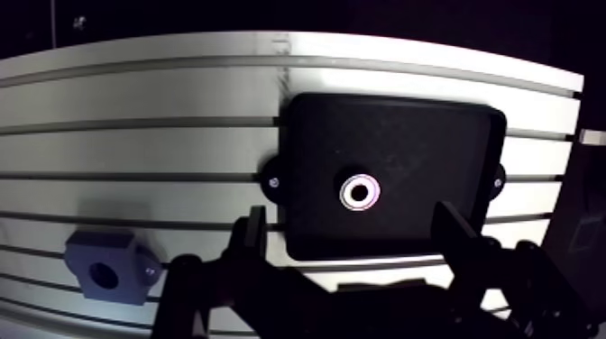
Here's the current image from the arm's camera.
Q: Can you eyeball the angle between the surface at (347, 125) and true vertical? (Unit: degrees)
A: About 89 degrees
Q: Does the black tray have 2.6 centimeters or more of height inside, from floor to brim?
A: No
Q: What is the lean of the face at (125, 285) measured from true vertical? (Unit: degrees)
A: About 89 degrees
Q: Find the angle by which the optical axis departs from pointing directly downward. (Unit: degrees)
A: About 22 degrees
